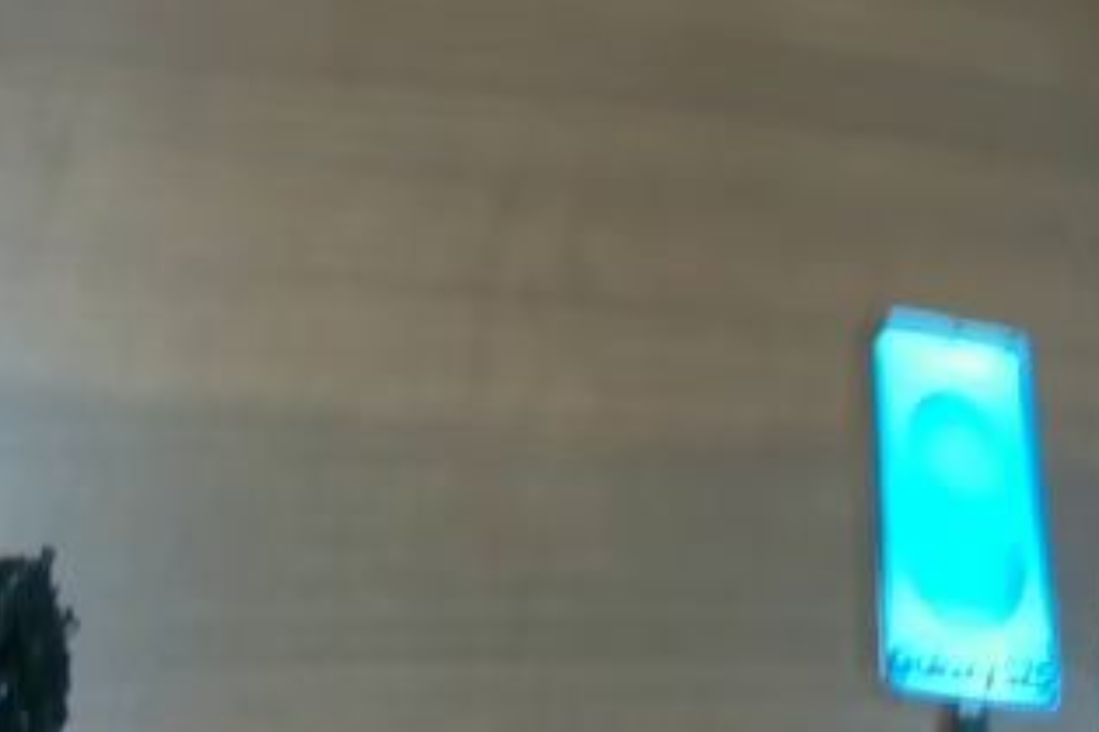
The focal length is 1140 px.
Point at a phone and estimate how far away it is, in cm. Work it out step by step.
Pixel: (967, 590)
Opposite edges: (961, 318), (971, 703)
Size in pixels = sqrt((971 - 961)^2 + (703 - 318)^2) = 385 px
True size ≈ 15.6 cm
Distance = focal length * true size / size in pixels = 1140 * 15.6 / 385 = 46.2 cm
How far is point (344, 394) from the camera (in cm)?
40.6
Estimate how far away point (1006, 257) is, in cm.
51.5
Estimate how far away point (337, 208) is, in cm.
43.9
